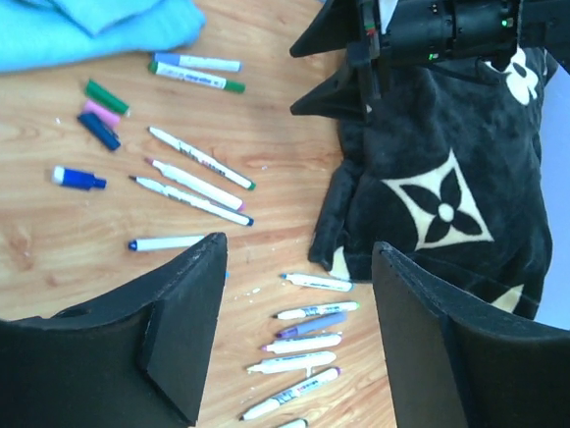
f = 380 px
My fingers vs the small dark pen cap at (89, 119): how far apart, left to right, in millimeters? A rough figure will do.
It comes to 190 mm to the left.
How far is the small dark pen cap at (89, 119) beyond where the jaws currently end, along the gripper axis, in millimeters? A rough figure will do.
Roughly 184 mm.
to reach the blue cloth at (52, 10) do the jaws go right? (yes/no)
No.
